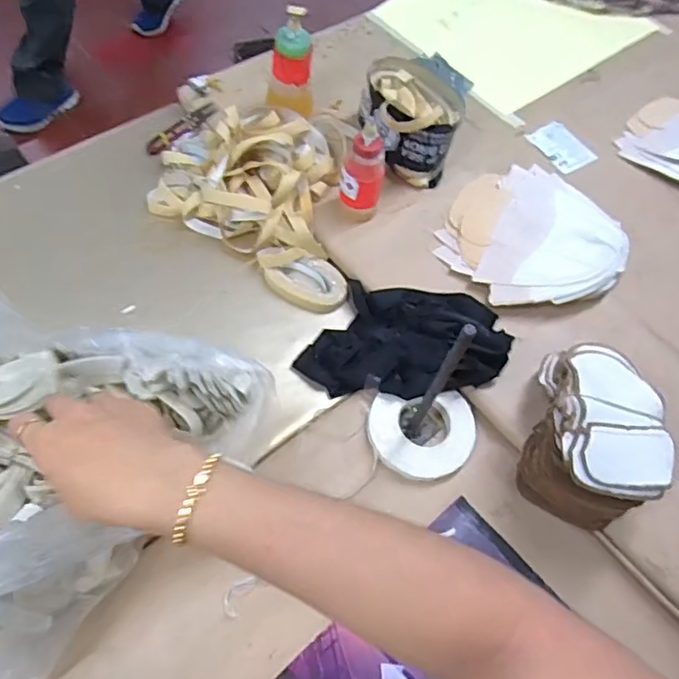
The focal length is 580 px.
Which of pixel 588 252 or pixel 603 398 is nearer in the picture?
pixel 603 398

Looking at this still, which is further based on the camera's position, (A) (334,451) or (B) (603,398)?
(A) (334,451)

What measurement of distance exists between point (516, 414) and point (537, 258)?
0.191 meters

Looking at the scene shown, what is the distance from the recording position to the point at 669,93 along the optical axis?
0.938 meters

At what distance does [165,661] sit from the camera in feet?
1.690

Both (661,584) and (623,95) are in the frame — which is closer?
(661,584)

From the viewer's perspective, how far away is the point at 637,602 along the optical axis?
57.8 centimetres

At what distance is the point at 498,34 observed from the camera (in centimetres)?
101.5

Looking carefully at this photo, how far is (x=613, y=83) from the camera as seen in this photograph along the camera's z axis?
3.108 feet

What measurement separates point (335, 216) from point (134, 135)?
31.4cm

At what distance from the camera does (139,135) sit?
31.91 inches

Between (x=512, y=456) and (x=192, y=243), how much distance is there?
0.473 meters

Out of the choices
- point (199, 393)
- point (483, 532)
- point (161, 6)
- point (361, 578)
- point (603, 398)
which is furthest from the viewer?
point (161, 6)

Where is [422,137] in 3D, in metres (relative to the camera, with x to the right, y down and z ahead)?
(0.104, -0.254, 0.728)

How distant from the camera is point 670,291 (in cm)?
76.1

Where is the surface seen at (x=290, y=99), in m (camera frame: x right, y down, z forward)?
(-0.067, -0.330, 0.794)

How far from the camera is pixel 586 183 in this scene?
33.09 inches

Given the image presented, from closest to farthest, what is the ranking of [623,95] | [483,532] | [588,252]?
[483,532] < [588,252] < [623,95]

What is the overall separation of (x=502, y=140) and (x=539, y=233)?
0.213m

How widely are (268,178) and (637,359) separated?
51.3 cm

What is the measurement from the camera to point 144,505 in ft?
1.021

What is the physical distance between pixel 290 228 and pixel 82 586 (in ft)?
1.450

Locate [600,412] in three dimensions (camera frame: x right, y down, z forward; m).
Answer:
(0.242, 0.068, 0.537)
